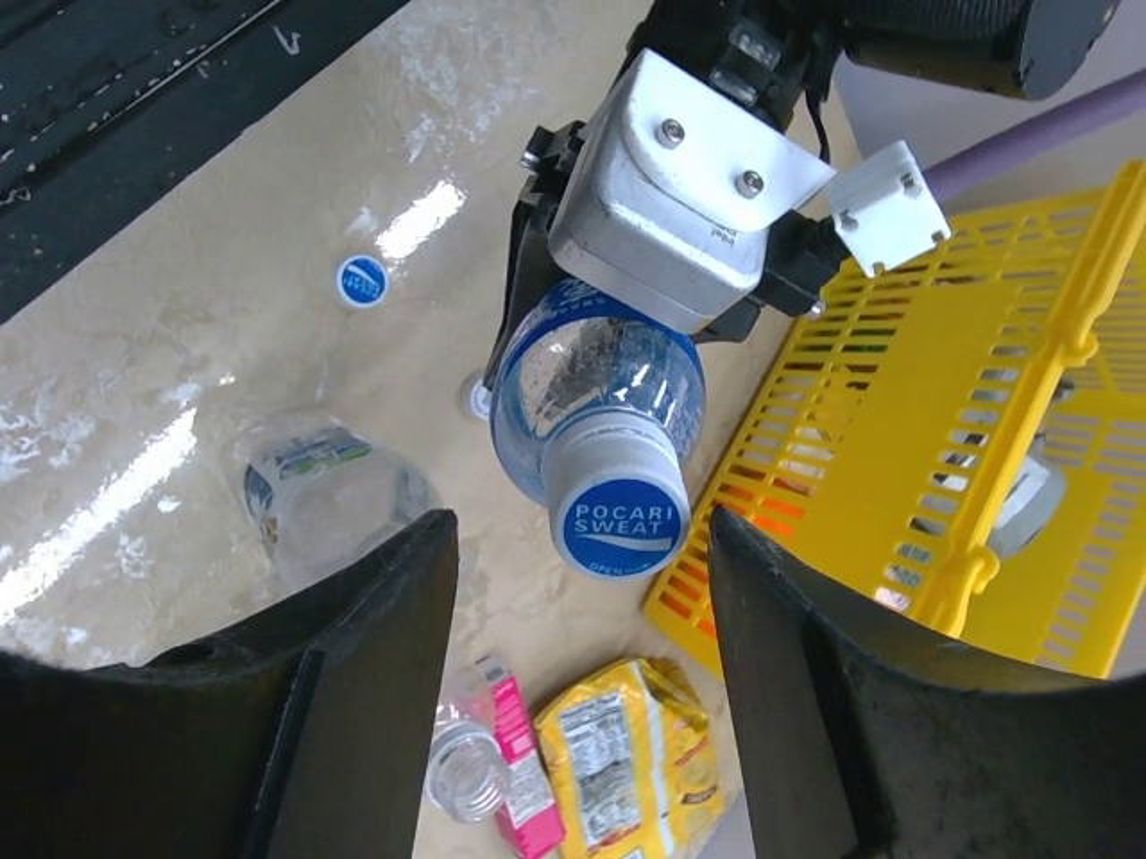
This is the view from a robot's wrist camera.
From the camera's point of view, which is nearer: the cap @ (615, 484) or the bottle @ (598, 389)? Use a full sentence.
Comparing how far the cap @ (615, 484) and the bottle @ (598, 389) are from the camera, the nearer is the cap.

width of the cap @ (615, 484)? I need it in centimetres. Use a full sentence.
The real-world width of the cap @ (615, 484) is close to 2.8 centimetres.

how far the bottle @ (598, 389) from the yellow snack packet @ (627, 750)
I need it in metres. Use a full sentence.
The Euclidean distance from the bottle @ (598, 389) to the yellow snack packet @ (627, 750) measures 0.457 metres.

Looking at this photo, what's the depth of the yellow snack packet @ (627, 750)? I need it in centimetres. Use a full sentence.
The yellow snack packet @ (627, 750) has a depth from the camera of 54.6 centimetres.

